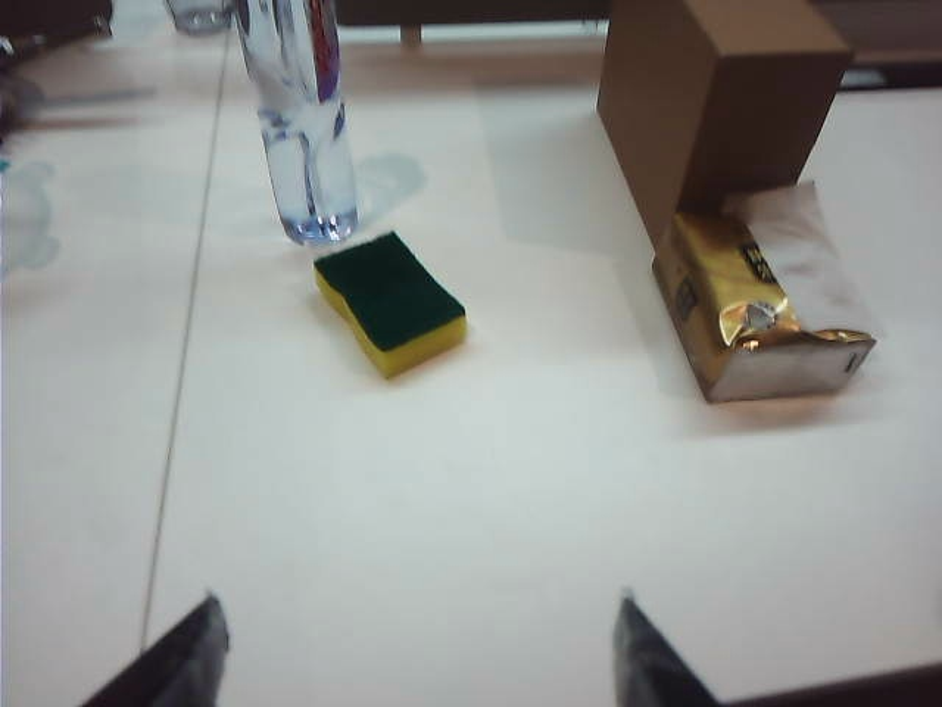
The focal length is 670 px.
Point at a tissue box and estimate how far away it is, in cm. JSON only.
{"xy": [746, 345], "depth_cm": 42.5}
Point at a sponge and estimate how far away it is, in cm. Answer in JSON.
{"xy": [404, 317], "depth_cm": 46.4}
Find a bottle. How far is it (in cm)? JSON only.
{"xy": [289, 36], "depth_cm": 41.8}
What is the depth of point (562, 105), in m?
0.699
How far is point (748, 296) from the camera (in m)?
0.443
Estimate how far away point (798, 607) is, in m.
0.375
